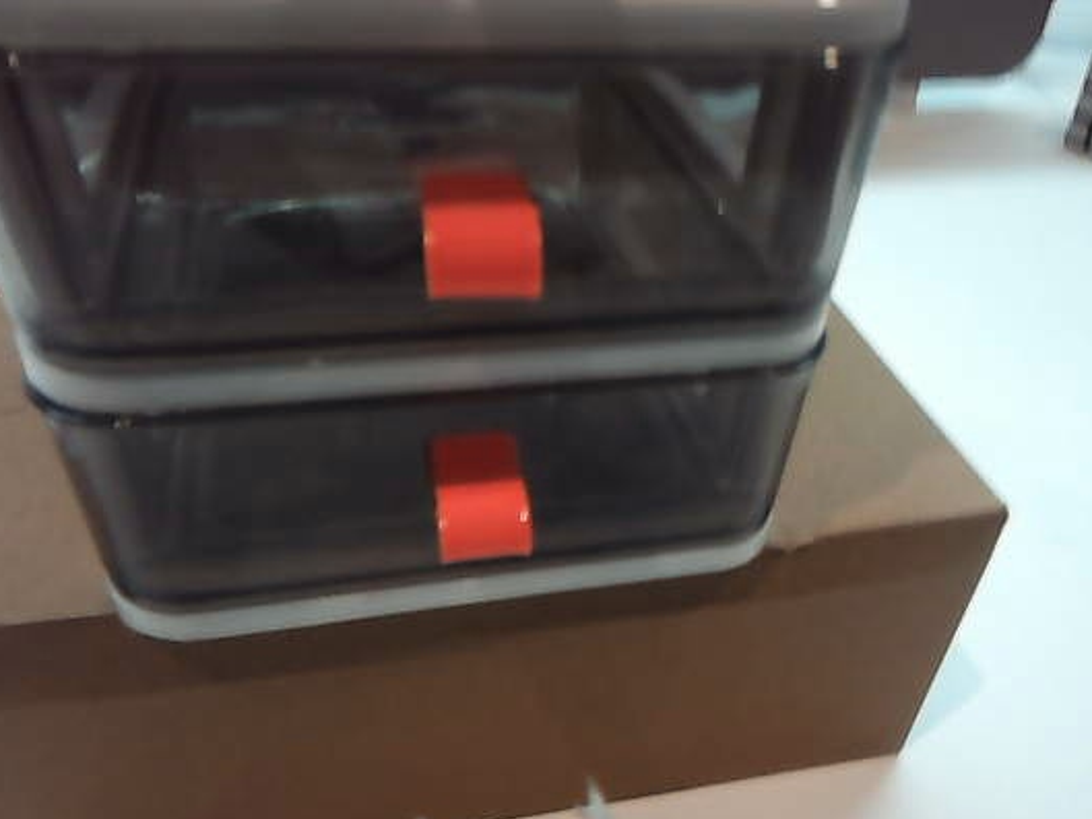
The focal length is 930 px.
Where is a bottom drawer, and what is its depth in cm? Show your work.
Position in the image: (277, 504)
Edge pixels: (89, 514), (780, 477)
Size in the image = √((780 - 89)² + (514 - 477)²) = 692 px
True size ≈ 13.0 cm
Distance = focal length × true size / size in the image = 930 × 13.0 / 692 = 17.5 cm
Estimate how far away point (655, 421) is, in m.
0.179
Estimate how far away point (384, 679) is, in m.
0.210
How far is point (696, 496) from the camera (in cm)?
19.3
